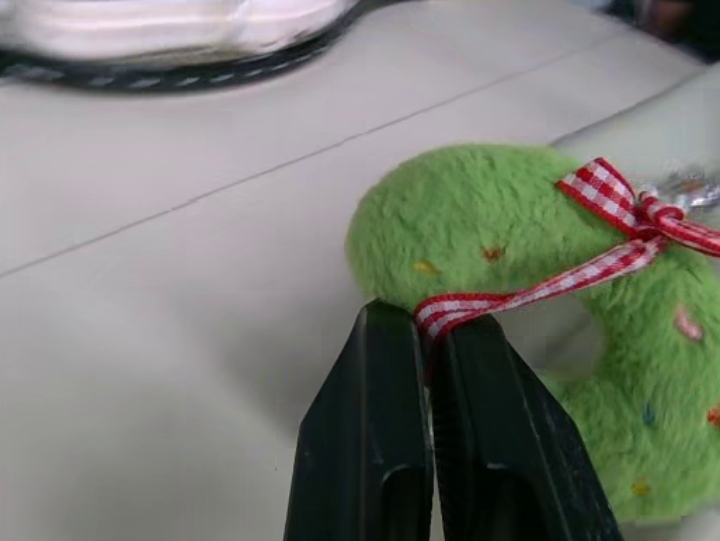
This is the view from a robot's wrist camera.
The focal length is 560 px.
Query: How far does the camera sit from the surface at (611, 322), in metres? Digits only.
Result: 0.092
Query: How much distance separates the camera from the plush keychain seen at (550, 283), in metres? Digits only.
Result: 0.089
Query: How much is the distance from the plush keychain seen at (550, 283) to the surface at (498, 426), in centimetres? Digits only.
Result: 3.3
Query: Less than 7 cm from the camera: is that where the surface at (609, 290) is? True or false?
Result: False
